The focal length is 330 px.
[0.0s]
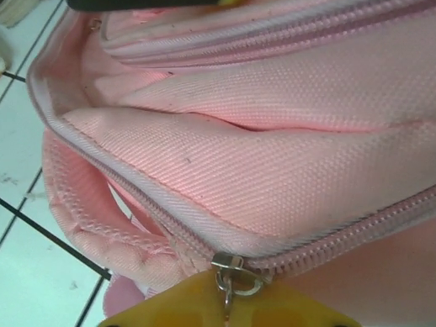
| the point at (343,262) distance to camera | 5 in. |
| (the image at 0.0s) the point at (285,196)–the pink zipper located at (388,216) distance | 1 in. |
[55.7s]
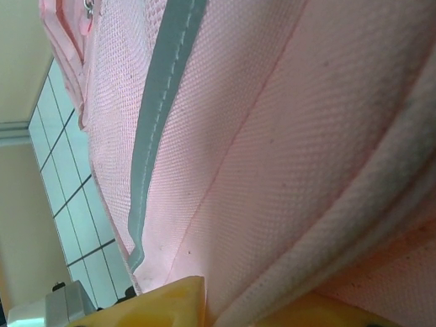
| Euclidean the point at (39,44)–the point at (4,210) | 14 in. |
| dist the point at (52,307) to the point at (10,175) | 24 in. |
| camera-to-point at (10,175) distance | 28 in. |
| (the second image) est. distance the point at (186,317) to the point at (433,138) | 2 in. |
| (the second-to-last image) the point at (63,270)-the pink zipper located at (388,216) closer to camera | The pink zipper located at (388,216). |
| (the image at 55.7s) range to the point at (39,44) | 20 in. |
